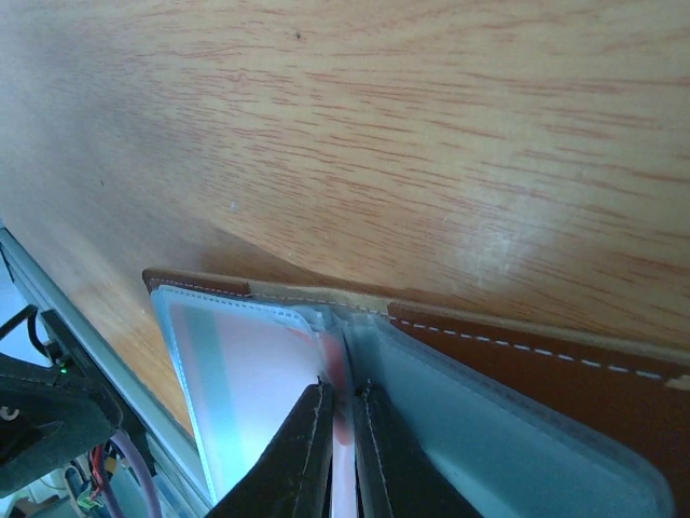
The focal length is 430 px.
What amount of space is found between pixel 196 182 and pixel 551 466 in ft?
0.353

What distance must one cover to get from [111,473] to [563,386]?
0.375 metres

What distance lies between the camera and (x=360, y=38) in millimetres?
68

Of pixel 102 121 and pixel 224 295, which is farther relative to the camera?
pixel 102 121

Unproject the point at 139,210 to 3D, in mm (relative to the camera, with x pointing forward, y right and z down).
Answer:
(160, -77, -17)

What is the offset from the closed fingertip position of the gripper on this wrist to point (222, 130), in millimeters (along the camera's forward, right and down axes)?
(8, -30, -65)

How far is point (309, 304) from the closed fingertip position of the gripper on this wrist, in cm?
2.4

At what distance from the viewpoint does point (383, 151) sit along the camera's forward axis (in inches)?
2.83

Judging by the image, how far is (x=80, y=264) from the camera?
10.39 inches

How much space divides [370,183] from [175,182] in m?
0.080

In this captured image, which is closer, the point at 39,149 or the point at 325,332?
the point at 325,332

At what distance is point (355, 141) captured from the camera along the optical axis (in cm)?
7.5

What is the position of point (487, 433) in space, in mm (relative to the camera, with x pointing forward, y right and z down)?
(74, 26, 31)

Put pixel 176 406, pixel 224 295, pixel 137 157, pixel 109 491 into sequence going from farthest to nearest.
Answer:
1. pixel 109 491
2. pixel 176 406
3. pixel 137 157
4. pixel 224 295

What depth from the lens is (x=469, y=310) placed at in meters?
0.070

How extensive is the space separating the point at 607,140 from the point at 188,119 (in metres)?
0.100

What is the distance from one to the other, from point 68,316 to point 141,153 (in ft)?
0.874

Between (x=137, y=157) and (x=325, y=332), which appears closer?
(x=325, y=332)

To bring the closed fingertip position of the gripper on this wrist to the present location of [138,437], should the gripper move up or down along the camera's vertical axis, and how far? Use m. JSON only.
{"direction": "down", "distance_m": 0.090}

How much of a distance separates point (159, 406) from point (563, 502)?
0.243 meters

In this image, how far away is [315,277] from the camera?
9.7cm

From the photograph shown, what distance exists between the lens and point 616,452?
0.060 meters

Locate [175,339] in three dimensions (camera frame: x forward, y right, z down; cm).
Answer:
(14.5, -5.7, 2.9)

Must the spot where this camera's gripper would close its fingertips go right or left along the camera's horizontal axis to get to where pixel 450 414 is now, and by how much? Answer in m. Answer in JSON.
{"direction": "right", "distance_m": 0.019}

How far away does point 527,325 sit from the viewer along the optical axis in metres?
0.064

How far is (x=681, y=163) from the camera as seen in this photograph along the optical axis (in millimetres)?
45

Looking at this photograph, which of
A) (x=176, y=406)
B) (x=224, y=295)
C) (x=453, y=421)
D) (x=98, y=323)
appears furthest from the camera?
(x=98, y=323)
